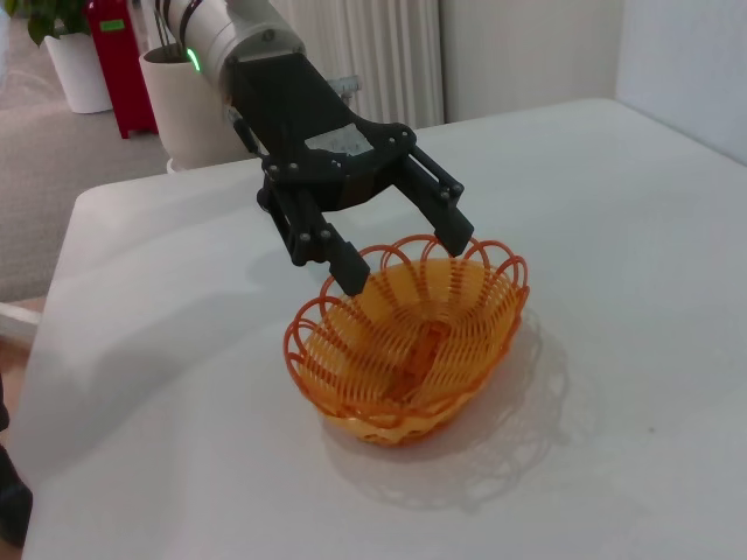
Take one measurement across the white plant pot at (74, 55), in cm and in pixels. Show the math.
Real size ≈ 31.2 cm
Opposite edges: (67, 35), (91, 112)
Size in the image = √((91 − 67)² + (112 − 35)²) = 81 px
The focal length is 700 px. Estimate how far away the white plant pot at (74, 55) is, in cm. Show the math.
Depth = focal length × real size / size in the image = 700 × 31.2 / 81 = 269.6 cm
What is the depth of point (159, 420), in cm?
40.2
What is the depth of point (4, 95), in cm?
345.7
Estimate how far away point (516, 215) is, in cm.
57.7
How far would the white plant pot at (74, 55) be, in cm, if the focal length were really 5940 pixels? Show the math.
Depth = focal length × real size / size in the image = 5940 × 31.2 / 81 = 2288.0 cm
